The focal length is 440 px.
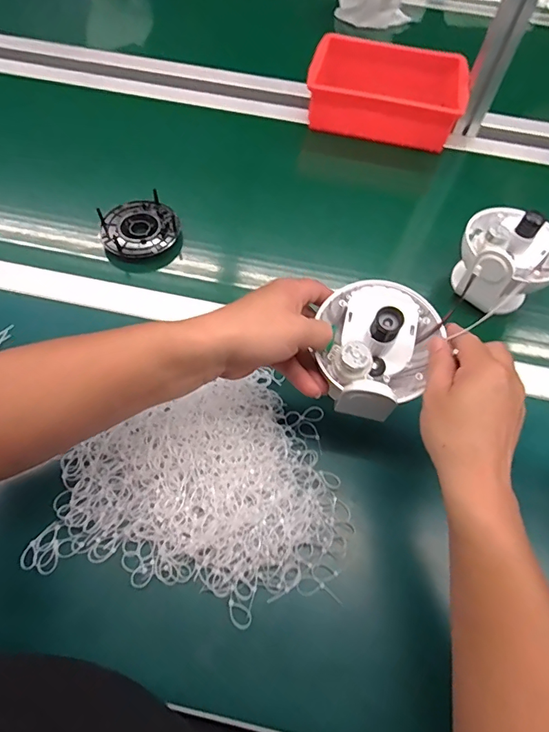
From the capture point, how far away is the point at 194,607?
376mm

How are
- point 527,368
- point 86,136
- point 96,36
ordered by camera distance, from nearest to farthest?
point 527,368, point 86,136, point 96,36

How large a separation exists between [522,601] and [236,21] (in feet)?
4.367

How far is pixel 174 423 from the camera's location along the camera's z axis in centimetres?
42.7

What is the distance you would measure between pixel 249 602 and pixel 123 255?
431 millimetres

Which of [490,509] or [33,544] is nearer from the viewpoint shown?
[490,509]

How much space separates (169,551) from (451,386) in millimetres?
277

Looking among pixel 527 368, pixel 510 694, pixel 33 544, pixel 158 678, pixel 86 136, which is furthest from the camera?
pixel 86 136

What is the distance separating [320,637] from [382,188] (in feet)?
2.479

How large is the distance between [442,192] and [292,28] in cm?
65.2

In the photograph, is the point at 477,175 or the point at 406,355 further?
the point at 477,175

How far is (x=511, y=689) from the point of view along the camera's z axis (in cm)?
25.4

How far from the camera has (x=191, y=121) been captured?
2.721 feet

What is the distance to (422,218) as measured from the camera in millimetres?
891

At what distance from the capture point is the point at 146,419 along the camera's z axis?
0.432 m

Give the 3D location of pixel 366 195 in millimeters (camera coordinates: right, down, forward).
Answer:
(181, -334, 858)

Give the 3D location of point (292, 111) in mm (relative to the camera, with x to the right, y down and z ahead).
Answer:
(30, -436, 749)

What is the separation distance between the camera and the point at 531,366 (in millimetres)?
531

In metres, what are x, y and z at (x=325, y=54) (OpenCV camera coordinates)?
(0.084, -0.516, 0.723)

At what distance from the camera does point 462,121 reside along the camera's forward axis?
2.334ft

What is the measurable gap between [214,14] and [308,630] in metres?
1.322

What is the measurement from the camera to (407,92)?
2.465 ft

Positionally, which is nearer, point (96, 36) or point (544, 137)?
point (544, 137)
